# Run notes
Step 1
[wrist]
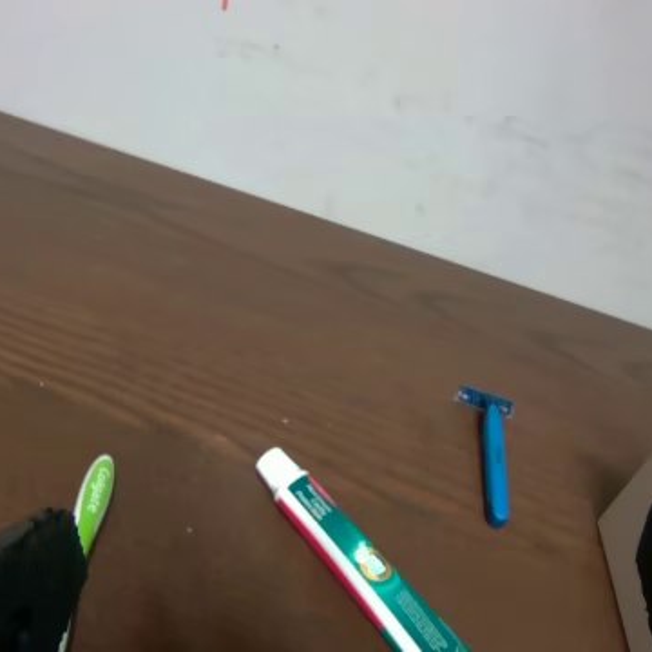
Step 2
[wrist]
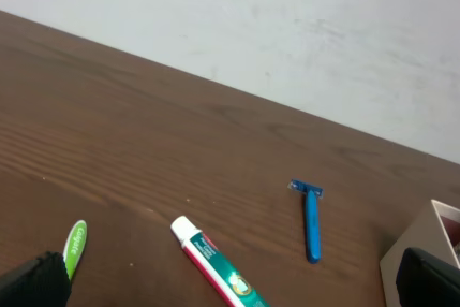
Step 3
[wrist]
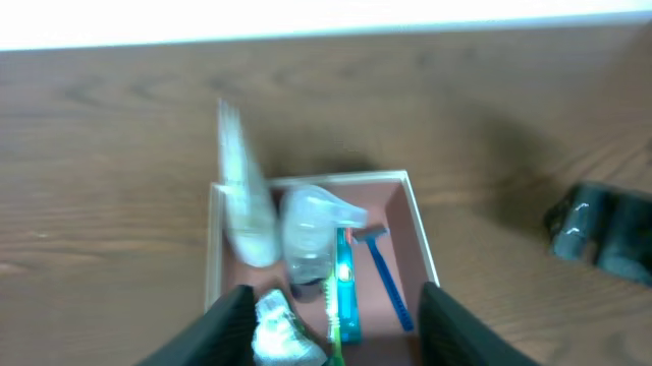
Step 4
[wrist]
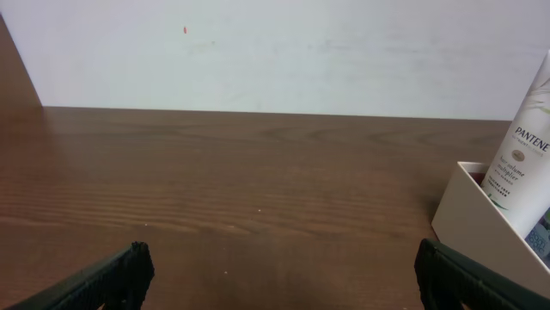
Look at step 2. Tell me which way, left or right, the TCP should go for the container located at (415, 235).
right
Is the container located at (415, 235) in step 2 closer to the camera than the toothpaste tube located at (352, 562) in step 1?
nope
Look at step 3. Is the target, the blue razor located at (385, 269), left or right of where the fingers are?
right
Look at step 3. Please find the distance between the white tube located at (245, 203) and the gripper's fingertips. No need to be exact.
125 mm
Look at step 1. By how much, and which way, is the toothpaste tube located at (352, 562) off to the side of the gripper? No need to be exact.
right 3 mm
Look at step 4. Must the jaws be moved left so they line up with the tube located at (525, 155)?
nope
